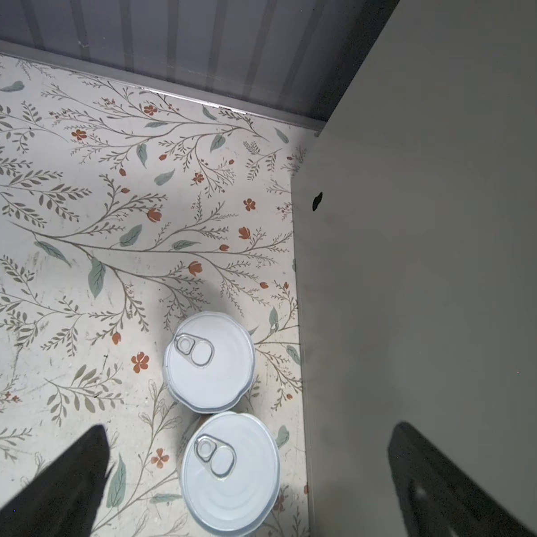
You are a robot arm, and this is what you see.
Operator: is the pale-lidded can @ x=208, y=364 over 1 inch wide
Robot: yes
